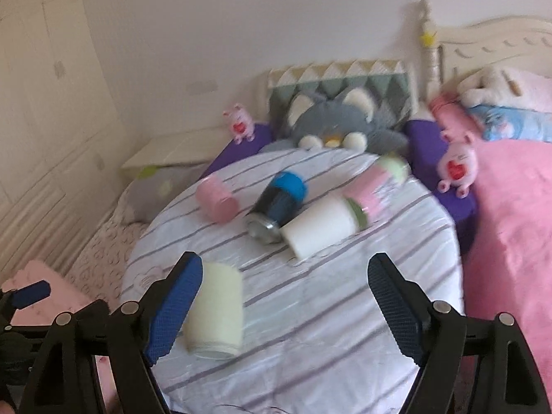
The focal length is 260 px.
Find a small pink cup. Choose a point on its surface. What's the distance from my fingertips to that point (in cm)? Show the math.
Where the fingertips would meet: pixel (286, 260), depth ≈ 12.9 cm
Small pink cup: pixel (216, 200), depth ≈ 43.4 cm
Ahead = object depth − fingertip depth = 43.4 − 12.9 = 30.5 cm
Right of the fingertips ≈ -11.9 cm
Down from the fingertips ≈ -1.8 cm
Distance = √(ahead² + right² + down²) = √(30.5² + (-11.9)² + (-1.8)²) = 32.8 cm
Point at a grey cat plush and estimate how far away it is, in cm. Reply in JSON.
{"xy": [317, 121], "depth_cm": 101.8}
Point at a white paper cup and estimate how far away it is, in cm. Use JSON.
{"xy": [213, 321], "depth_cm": 24.5}
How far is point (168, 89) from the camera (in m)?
1.55
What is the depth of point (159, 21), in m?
1.24
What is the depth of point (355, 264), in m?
0.33
